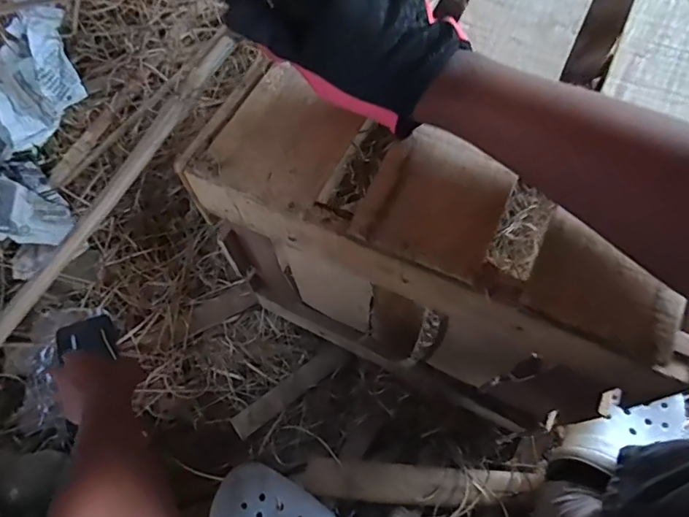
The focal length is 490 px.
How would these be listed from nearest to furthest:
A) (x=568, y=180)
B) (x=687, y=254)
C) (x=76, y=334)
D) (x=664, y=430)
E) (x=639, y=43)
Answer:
(x=687, y=254), (x=568, y=180), (x=639, y=43), (x=664, y=430), (x=76, y=334)

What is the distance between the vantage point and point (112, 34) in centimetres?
87.9

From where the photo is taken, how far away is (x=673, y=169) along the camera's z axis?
252 mm

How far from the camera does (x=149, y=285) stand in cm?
75.6

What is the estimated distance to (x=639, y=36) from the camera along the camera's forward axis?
0.41 meters

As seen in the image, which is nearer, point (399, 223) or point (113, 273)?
point (399, 223)

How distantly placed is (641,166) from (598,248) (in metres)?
0.08

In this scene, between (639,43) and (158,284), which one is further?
(158,284)

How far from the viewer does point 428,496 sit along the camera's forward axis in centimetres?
57.8

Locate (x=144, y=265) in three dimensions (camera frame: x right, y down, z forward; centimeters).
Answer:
(-31.7, 1.1, 78.5)

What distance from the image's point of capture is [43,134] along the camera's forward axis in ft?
2.63

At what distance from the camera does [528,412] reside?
0.54m

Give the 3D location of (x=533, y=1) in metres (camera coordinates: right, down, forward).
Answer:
(0.160, -0.217, 0.418)

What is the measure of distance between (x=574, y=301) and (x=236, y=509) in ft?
1.40

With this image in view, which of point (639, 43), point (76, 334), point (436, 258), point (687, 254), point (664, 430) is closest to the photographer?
point (687, 254)

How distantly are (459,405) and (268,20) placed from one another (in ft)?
1.59

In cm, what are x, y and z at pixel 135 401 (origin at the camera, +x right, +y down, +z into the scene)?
(-29.8, 20.4, 70.3)

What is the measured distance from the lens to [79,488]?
0.35 m

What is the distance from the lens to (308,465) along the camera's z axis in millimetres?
588

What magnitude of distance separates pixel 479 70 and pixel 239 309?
0.55 metres

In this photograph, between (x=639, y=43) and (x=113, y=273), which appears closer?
(x=639, y=43)

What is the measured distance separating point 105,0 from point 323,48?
2.511 ft

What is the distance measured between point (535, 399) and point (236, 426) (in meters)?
0.39
